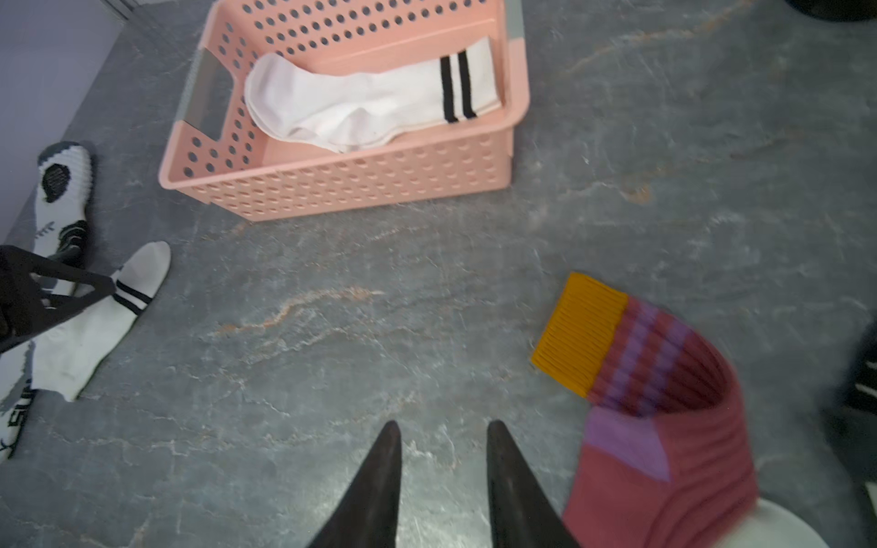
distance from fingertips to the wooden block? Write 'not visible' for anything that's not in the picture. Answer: not visible
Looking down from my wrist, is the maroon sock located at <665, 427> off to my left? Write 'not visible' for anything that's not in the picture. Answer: No
